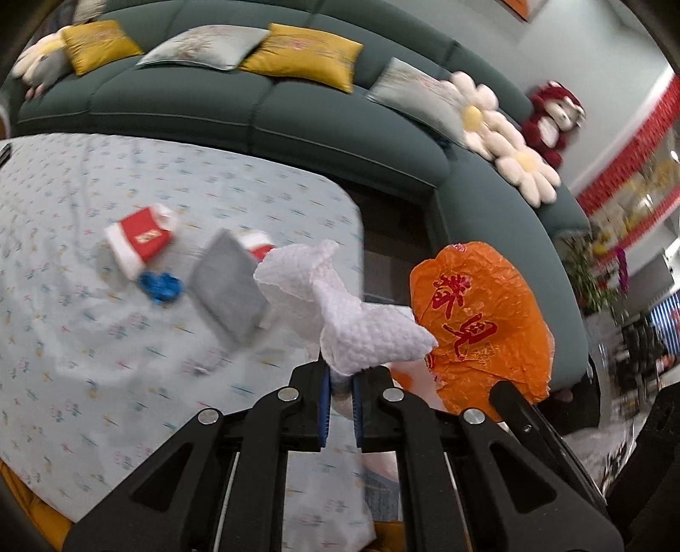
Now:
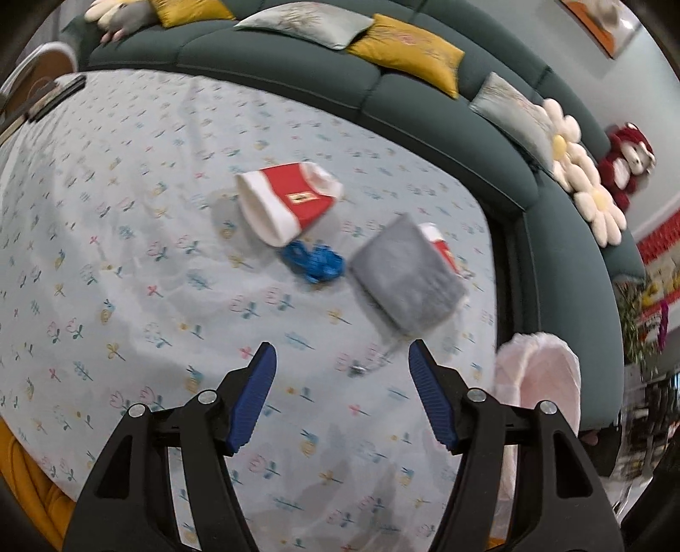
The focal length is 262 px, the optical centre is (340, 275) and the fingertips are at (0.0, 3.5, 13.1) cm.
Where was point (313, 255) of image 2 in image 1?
[157, 281]
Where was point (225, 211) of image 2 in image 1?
[105, 258]
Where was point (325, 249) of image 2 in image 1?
[165, 275]
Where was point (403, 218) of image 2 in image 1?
[224, 234]
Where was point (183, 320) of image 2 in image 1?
[83, 347]
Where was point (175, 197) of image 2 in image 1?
[72, 254]
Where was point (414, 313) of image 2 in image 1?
[235, 317]
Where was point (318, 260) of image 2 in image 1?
[159, 285]
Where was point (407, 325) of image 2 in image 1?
[234, 328]
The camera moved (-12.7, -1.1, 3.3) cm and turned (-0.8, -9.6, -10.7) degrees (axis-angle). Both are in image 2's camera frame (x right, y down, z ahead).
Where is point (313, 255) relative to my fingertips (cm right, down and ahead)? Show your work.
Same point in image 1: (157, 281)
Lens distortion: too large to triangulate
Depth ≈ 21.8 cm
Right of the camera = (x - centre x) · depth / focal length = (313 - 340) · 21.8 / 262 = -2.2 cm
Down from the camera = (y - centre y) · depth / focal length = (255 - 275) · 21.8 / 262 = -1.7 cm
From the fingertips = (right, down, depth) - fingertips = (-2.2, -1.7, 21.8) - (0.0, 3.5, 13.1) = (-2.2, -5.2, 8.7) cm
Between the fingers? no
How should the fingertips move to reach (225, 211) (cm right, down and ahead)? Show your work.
Same point in image 1: (105, 258)
Lens distortion: too large to triangulate
Depth ≈ 23.0 cm
Right of the camera ≈ -11.1 cm
Down from the camera ≈ -6.2 cm
From the fingertips = (right, down, depth) - fingertips = (-11.1, -6.2, 23.0) - (0.0, 3.5, 13.1) = (-11.1, -9.7, 9.9) cm
Between the fingers? no
